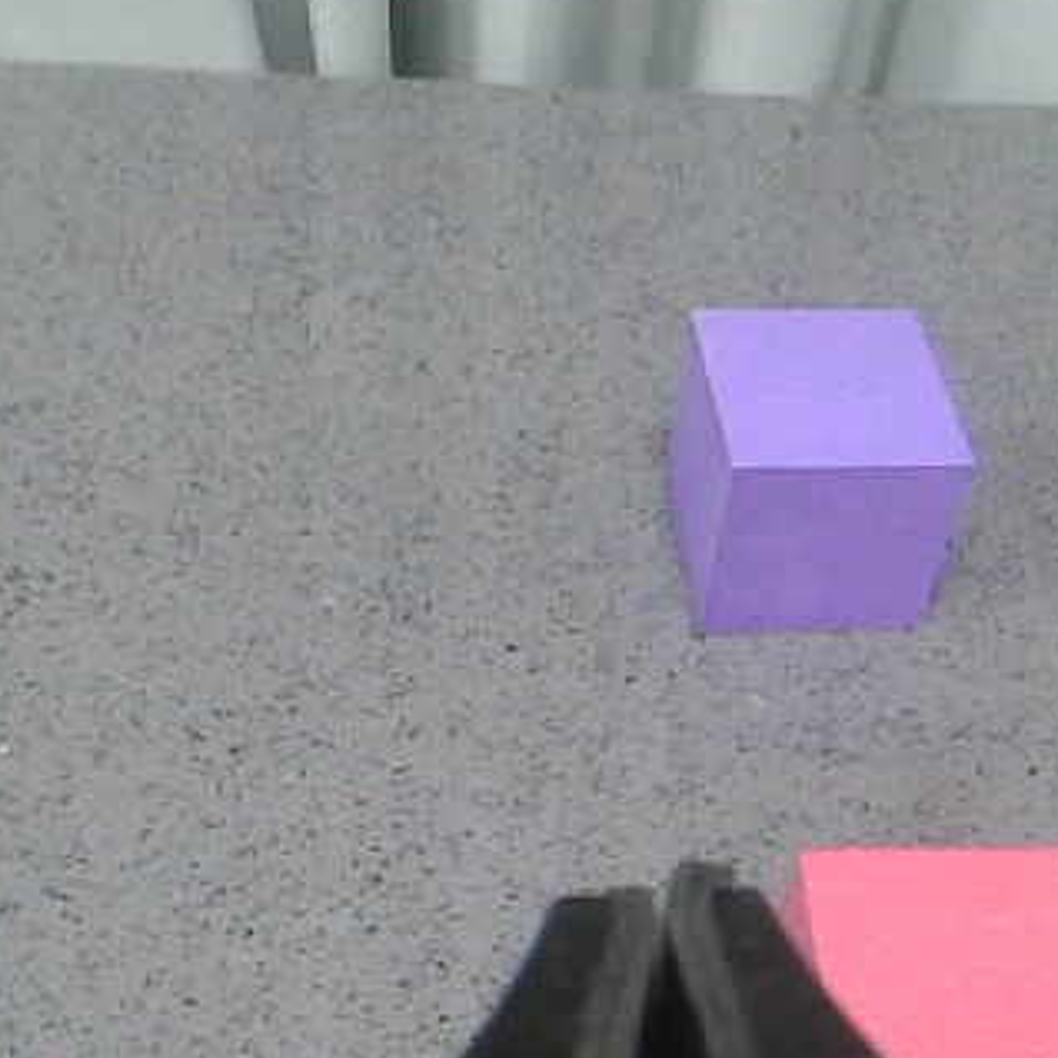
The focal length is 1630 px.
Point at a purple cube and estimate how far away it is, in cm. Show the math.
Location: (820, 470)
Edges: (820, 311), (820, 627)
Span in pixels = 627 − 311 = 316 px
Real span ≈ 8.2 cm
Distance = focal length × real span ÷ span in pixels = 1630 × 8.2 ÷ 316 = 42.3 cm
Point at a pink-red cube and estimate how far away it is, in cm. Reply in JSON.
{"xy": [986, 1016], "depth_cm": 29.1}
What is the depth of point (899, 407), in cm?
40.3
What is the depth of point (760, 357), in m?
0.411
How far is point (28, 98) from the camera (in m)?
0.560
